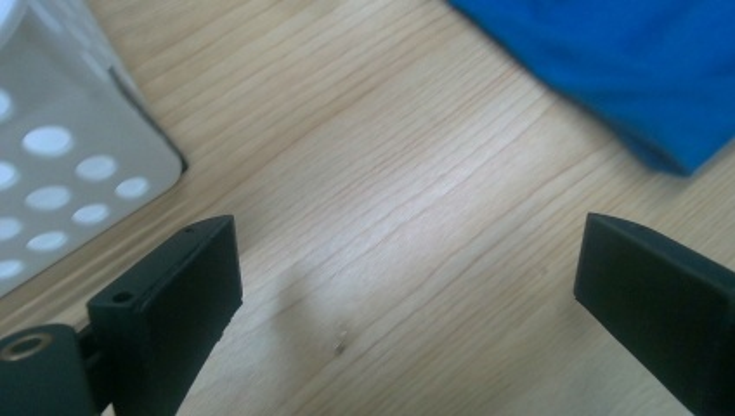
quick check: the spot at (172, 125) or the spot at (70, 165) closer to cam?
spot at (70, 165)
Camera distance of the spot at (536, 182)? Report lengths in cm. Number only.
12.8
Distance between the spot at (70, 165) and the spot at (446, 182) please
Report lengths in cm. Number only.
10.9
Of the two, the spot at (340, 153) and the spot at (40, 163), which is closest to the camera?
spot at (40, 163)
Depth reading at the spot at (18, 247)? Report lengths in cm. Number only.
10.7
